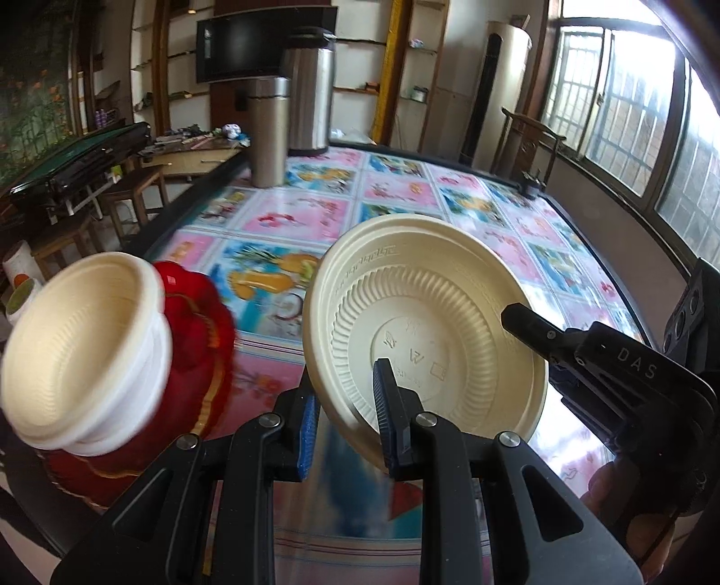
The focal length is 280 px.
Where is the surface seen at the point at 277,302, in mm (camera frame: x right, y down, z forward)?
(-62, 7, 247)

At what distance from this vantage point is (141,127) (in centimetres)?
116.1

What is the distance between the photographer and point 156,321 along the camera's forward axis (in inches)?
4.58

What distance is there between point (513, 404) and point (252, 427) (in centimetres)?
13.2

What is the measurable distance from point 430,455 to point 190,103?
9.949ft

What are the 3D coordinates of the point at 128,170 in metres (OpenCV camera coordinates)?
(-1.873, -1.071, 1.667)

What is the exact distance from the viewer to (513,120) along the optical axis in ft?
4.33

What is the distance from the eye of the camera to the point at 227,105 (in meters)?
1.93

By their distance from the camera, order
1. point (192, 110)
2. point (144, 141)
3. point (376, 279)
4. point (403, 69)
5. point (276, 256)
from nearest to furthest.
point (376, 279), point (276, 256), point (144, 141), point (403, 69), point (192, 110)

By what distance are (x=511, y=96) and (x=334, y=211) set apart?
2.05m

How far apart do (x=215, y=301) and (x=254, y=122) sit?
30.8 centimetres

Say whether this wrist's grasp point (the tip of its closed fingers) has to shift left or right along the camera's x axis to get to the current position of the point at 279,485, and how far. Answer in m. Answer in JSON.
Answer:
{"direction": "left", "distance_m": 0.041}

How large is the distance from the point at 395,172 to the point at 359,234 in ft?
1.52

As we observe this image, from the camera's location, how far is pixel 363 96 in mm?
1889

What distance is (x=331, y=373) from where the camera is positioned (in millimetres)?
95

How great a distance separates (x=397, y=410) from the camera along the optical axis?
0.272ft

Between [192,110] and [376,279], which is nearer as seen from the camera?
[376,279]

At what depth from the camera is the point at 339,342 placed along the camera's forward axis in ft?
0.45

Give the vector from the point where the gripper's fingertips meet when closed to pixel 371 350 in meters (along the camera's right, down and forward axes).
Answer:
(0.014, -0.005, 0.016)

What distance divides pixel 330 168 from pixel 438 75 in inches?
77.94

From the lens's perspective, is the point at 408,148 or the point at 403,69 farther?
the point at 408,148

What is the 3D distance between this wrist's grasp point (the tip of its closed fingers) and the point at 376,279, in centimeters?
5.3

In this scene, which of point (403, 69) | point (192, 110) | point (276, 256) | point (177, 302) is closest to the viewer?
point (177, 302)

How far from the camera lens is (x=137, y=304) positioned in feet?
0.35

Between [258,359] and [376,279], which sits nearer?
[376,279]

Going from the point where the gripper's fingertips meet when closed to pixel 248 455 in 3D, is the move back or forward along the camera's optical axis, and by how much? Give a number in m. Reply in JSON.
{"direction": "back", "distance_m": 0.070}

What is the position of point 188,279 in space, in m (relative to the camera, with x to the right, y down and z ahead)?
(-0.125, -0.012, 0.196)
